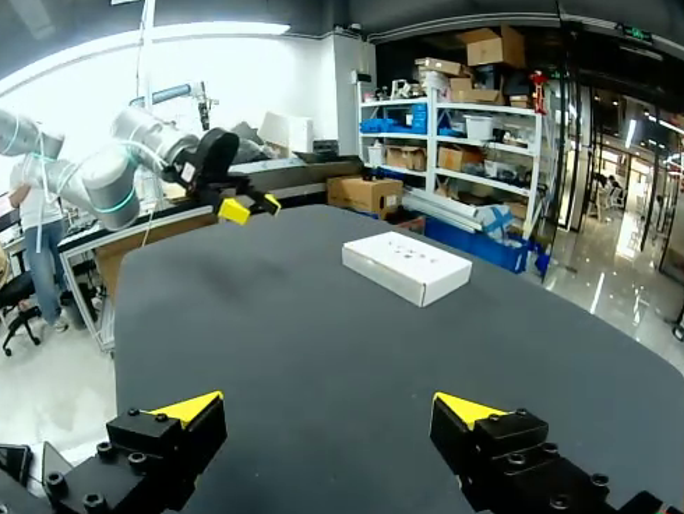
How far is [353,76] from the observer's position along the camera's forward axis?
11.121ft

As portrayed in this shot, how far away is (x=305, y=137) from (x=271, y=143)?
45.1cm

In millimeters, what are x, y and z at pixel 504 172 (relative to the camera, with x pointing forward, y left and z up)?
(2465, -1579, 848)

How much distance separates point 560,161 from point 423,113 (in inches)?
60.07

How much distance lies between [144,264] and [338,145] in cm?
345.3

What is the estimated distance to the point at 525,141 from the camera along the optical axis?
2160mm

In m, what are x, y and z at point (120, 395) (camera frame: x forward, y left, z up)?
(0.251, 0.268, -0.162)

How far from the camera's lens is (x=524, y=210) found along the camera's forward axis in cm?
235.8

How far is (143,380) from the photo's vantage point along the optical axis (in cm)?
28.0

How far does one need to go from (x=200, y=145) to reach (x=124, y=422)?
43.5 centimetres

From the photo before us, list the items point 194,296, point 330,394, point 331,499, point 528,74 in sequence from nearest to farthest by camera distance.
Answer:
point 331,499 → point 330,394 → point 194,296 → point 528,74

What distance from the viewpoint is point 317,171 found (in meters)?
2.422

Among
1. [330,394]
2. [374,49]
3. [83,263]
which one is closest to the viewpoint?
[330,394]

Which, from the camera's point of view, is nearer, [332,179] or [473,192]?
[332,179]

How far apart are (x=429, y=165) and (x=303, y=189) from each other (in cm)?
146.8

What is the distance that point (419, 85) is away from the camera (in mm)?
2940

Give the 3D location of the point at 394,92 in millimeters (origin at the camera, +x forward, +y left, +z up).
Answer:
(3143, -654, 2004)

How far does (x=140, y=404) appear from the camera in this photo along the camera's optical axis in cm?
24.6

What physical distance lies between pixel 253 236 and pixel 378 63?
3.950m

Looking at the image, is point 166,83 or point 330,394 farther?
point 166,83

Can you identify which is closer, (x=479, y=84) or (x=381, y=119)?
(x=479, y=84)

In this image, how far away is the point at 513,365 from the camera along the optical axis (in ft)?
1.034

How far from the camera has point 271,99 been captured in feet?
10.660
